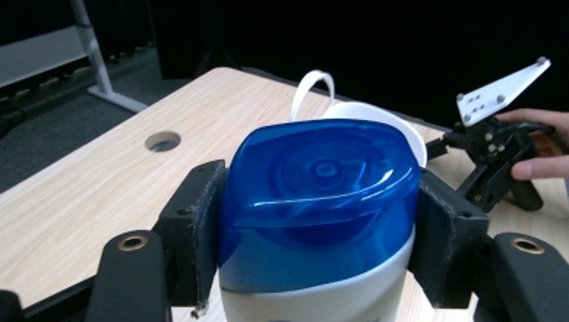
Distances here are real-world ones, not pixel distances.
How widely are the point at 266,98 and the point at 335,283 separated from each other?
19.78 inches

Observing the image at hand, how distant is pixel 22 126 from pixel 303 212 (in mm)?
1881

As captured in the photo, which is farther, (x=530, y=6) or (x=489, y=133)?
(x=530, y=6)

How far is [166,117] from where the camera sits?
0.489 meters

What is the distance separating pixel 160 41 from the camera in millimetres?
1480

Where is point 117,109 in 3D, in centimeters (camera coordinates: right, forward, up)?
(-87.3, 163.1, 27.2)

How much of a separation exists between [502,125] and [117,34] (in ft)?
7.339

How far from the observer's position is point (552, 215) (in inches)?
15.38

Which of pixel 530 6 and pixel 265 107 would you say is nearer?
pixel 265 107

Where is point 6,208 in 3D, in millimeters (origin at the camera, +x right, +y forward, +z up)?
(-305, 338, -52)

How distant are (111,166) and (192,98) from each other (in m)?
0.188

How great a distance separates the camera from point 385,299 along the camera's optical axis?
0.082m

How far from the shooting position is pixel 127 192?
369mm

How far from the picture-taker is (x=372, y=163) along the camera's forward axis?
0.080 meters

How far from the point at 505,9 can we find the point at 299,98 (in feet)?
3.633

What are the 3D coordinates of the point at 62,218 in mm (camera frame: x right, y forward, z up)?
(-240, 334, -62)

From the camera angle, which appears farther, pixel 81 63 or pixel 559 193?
pixel 81 63

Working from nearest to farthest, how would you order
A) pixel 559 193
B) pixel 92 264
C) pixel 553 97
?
pixel 92 264, pixel 559 193, pixel 553 97

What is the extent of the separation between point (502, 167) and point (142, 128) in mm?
458

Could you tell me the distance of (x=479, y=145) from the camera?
34.9 cm

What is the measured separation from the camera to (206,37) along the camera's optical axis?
59.13 inches

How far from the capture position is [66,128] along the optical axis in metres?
1.483

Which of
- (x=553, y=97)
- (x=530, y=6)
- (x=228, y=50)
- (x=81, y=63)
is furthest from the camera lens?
(x=81, y=63)
